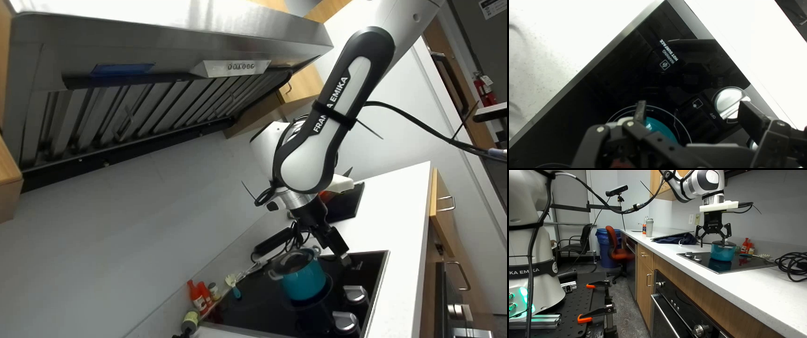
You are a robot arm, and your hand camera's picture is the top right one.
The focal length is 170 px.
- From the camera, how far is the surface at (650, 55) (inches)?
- ~9.0 inches
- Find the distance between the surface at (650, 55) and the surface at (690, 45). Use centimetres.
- ~5.5 centimetres
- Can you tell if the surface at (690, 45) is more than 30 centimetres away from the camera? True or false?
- False
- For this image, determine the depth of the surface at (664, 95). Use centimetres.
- ~23.6 centimetres
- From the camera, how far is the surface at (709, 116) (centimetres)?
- ~23.3 centimetres
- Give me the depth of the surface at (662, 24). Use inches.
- ~8.6 inches
